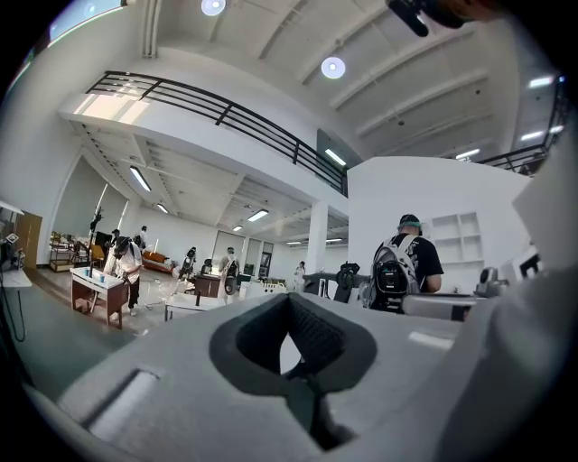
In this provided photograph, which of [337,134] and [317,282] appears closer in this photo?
[317,282]

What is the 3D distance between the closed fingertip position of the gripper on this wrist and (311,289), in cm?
156.6

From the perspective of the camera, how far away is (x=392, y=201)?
2318 mm

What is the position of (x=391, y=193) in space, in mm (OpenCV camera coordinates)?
(2086, -741, 2364)

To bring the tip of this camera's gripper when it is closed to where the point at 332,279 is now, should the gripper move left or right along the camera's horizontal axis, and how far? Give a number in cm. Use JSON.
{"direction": "right", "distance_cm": 45.4}

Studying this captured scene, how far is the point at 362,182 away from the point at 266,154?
2.321 m

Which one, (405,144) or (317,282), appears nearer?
(317,282)

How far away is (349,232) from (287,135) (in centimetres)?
246.1

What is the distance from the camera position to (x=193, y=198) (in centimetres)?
360.5

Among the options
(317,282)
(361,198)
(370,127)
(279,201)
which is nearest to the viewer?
(317,282)

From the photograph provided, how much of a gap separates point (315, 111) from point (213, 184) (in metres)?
3.424

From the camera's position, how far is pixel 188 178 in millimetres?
2600

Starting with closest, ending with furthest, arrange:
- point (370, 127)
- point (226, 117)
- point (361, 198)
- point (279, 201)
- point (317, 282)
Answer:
point (317, 282)
point (226, 117)
point (361, 198)
point (279, 201)
point (370, 127)

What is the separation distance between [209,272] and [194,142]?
3624 mm

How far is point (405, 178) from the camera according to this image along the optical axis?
2.189 meters

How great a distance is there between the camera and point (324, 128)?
11.170 feet

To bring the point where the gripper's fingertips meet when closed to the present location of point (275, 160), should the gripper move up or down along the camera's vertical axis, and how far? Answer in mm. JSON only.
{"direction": "up", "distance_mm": 1165}

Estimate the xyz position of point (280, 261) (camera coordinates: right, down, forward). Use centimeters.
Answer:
(-42.3, 151.0, 640.4)

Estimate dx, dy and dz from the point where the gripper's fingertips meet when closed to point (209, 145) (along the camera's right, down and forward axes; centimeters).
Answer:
(-104.5, -115.6, 136.5)

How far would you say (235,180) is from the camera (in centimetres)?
233.2

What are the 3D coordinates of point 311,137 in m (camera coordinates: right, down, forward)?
(0.575, -2.435, 3.180)

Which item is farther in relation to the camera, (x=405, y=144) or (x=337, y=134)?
(x=405, y=144)

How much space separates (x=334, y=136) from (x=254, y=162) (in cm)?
323.4

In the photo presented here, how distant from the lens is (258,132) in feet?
6.938

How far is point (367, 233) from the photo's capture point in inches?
101.01

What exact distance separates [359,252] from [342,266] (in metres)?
0.563

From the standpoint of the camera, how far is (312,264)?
221.4 cm
